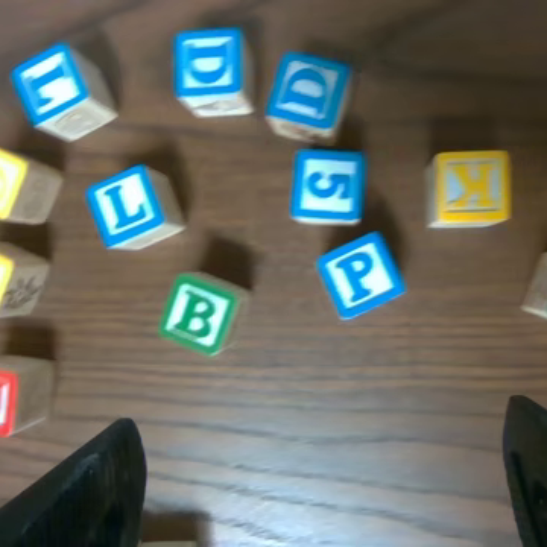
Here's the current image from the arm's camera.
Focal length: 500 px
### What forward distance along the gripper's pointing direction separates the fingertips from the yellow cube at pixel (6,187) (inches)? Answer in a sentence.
The forward distance from the fingertips along the gripper's axis to the yellow cube at pixel (6,187) is 6.1 inches.

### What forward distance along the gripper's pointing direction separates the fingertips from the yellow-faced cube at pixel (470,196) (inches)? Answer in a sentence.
The forward distance from the fingertips along the gripper's axis to the yellow-faced cube at pixel (470,196) is 5.3 inches.

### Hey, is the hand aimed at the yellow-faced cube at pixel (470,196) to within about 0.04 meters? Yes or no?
No.

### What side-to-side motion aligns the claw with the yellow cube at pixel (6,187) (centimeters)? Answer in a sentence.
The lateral shift required before the jaws line up with the yellow cube at pixel (6,187) is 14.4 centimeters to the left.

